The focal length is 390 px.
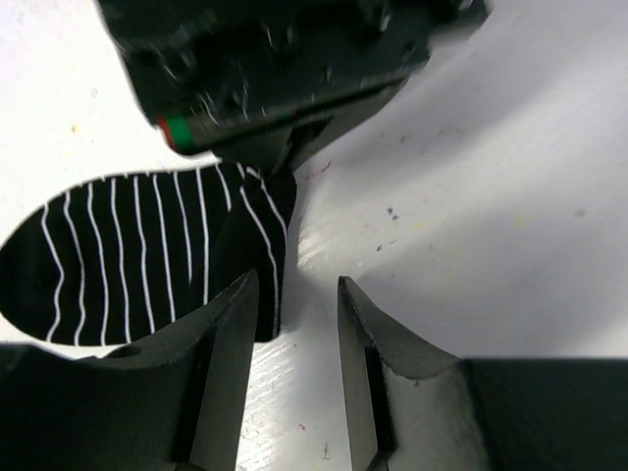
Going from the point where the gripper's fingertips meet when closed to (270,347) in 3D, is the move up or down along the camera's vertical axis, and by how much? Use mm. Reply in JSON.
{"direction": "down", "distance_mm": 33}

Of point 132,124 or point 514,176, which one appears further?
point 132,124

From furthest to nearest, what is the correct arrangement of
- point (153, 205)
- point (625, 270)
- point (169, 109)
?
point (153, 205) > point (625, 270) > point (169, 109)

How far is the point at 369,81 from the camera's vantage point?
0.082 metres

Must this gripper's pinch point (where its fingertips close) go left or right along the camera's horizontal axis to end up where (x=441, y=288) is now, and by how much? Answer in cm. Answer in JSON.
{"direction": "right", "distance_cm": 6.1}

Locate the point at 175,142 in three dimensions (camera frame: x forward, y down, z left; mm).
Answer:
(80, -20, 29)

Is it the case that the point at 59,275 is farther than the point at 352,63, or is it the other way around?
the point at 59,275

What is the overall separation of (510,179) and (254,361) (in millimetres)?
138

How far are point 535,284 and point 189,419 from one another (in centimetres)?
14.3

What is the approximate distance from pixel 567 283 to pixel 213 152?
0.481ft

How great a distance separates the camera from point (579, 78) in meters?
0.157

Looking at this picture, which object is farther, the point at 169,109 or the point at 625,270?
the point at 625,270

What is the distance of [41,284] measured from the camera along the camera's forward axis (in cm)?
19.1

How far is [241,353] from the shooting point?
0.116m

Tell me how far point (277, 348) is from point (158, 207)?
0.089 m

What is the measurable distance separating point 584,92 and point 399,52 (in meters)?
0.121

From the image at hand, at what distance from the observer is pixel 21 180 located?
20.7cm

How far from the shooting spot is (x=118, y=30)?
0.067 m

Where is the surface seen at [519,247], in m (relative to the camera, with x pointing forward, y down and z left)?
(0.158, 0.004, -0.086)

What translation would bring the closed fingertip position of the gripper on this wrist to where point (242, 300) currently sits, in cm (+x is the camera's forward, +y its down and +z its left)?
(-3.3, 0.1, 1.5)

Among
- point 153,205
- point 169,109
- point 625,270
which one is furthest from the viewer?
point 153,205

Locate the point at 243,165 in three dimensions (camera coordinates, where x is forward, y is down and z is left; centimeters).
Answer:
(17.6, -3.3, 3.1)

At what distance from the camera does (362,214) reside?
171mm

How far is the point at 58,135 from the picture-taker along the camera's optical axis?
203 mm

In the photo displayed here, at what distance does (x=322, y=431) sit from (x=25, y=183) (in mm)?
201

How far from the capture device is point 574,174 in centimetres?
15.5

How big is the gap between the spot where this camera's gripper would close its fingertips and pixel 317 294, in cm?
2.6
